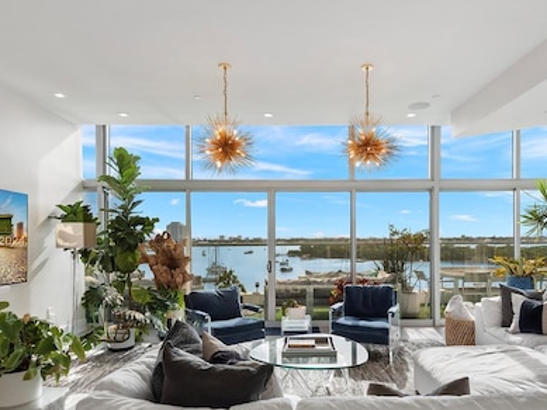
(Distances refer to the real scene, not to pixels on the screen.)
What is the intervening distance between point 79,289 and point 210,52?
4056mm

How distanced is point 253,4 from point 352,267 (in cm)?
432

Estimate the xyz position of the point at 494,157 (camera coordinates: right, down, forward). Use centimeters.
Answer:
(335, -70, 646)

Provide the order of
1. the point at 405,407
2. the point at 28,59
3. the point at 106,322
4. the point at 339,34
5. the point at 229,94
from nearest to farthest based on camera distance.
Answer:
the point at 405,407
the point at 339,34
the point at 28,59
the point at 229,94
the point at 106,322

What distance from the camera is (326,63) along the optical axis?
3.94 m

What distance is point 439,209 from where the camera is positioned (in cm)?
645

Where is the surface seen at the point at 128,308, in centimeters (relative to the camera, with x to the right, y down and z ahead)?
(-187, 135, 562)

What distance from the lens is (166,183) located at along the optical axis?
21.8 feet

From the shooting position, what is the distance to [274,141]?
669cm

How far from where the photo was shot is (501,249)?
20.8 ft

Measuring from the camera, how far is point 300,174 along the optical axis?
260 inches

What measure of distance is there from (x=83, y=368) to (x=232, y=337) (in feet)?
5.19

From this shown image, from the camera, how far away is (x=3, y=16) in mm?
3283

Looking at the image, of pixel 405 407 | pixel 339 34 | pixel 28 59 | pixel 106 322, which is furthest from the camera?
pixel 106 322

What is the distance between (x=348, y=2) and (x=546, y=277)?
5183 millimetres

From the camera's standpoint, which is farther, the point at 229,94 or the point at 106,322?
the point at 106,322

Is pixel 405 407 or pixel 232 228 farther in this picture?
pixel 232 228

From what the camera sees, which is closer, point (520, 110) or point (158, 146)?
point (520, 110)

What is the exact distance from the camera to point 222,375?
165cm

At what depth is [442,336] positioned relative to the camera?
5.72 meters

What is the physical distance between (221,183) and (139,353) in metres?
2.69

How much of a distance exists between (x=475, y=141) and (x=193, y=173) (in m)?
4.31

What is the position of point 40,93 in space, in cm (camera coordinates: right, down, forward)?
(-249, -118, 490)
